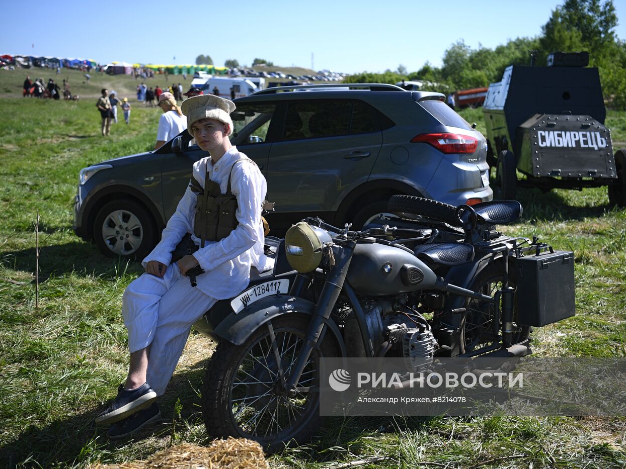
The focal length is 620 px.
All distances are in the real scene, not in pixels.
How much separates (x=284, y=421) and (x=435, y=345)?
0.94 meters

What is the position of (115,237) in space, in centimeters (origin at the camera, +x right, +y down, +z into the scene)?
(-225, 3, 713)

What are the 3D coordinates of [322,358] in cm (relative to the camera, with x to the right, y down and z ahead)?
(5, 65, 328)

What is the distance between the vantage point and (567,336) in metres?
4.79

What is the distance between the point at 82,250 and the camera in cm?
741

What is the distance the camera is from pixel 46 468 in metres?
3.10

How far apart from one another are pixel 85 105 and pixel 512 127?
35153mm

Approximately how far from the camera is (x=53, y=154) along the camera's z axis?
1822cm

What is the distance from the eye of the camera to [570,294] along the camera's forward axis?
12.7ft

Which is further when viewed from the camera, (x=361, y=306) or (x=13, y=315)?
(x=13, y=315)

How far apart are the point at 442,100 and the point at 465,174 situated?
1027 millimetres

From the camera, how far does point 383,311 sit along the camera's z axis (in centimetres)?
344

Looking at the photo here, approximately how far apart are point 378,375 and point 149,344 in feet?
4.09

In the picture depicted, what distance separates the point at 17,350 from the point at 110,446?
166 centimetres

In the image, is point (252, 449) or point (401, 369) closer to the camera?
point (252, 449)

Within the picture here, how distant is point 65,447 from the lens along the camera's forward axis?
3.28 meters

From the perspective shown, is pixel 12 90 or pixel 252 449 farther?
pixel 12 90

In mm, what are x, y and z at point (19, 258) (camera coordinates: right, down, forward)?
(-3317, 268, 7078)

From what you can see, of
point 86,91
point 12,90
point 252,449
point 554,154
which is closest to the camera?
point 252,449

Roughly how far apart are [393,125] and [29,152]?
15.0 meters

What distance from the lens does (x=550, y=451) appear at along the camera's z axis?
3.20 meters

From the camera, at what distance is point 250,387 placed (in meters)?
3.21

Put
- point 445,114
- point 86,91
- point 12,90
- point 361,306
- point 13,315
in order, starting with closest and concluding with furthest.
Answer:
point 361,306, point 13,315, point 445,114, point 12,90, point 86,91
